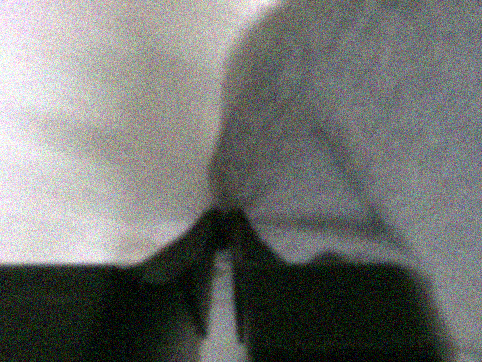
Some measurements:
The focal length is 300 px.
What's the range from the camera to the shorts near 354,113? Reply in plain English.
From the viewpoint of this photo, the shorts near 354,113 is 4.4 inches away.
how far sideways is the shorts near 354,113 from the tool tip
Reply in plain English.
The horizontal offset in the image from the tool tip to the shorts near 354,113 is 2.0 inches right.
